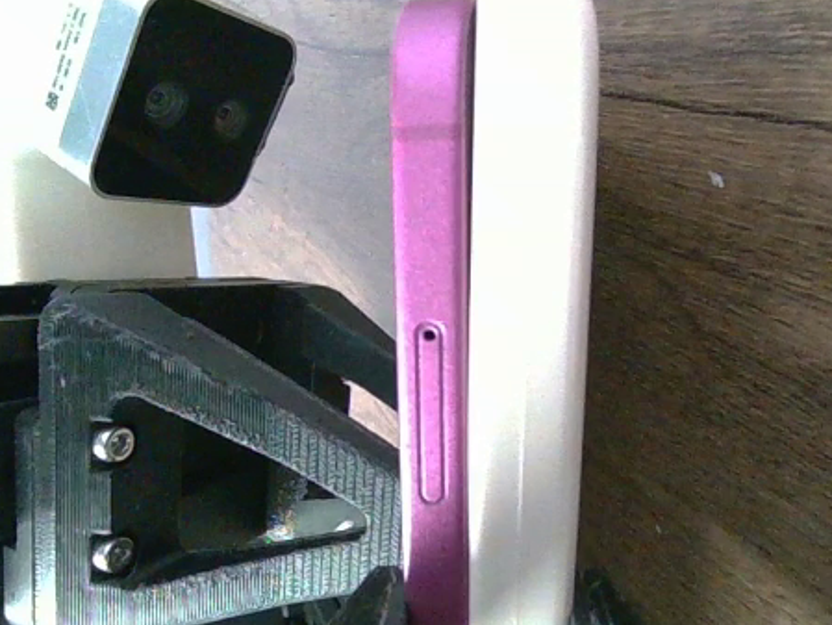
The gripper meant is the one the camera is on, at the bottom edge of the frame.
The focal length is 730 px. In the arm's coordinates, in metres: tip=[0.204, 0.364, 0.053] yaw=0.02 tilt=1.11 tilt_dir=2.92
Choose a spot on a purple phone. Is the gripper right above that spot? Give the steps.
Purple phone: at (436, 277)
Spot straight below the gripper: (712, 545)
Error right in the image: about 0.006 m (measured in the arm's xy plane; from this camera angle, the point appears left of the landing spot)
Error up in the image: about 0.045 m
Image right, in the arm's axes = (cos(yaw), sin(yaw)) = (cos(0.02), sin(0.02)) = (1.000, 0.020)
Image up, in the arm's axes = (-sin(yaw), cos(yaw)) = (-0.020, 1.000)
Move = error right * image right + error up * image up = 0.006 * (1.000, 0.020) + 0.045 * (-0.020, 1.000) = (0.005, 0.045) m
Target = tip + move = (0.204, 0.364) + (0.005, 0.045) = (0.209, 0.409) m
Distance to move = sqrt(0.005^2 + 0.045^2) = 0.045 m
Lined up (within 0.02 m)? 0.045 >= 0.02, so no
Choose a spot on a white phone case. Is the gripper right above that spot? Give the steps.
White phone case: at (534, 277)
Spot straight below the gripper: (712, 545)
Error right in the image: about 0.014 m (measured in the arm's xy plane; from this camera angle, the point appears left of the landing spot)
Error up in the image: about 0.046 m
Image right, in the arm's axes = (cos(yaw), sin(yaw)) = (cos(0.02), sin(0.02)) = (1.000, 0.020)
Image up, in the arm's axes = (-sin(yaw), cos(yaw)) = (-0.020, 1.000)
Move = error right * image right + error up * image up = 0.014 * (1.000, 0.020) + 0.046 * (-0.020, 1.000) = (0.013, 0.046) m
Target = tip + move = (0.204, 0.364) + (0.013, 0.046) = (0.217, 0.410) m
Distance to move = sqrt(0.013^2 + 0.046^2) = 0.048 m
Lined up (within 0.02 m)? 0.048 >= 0.02, so no
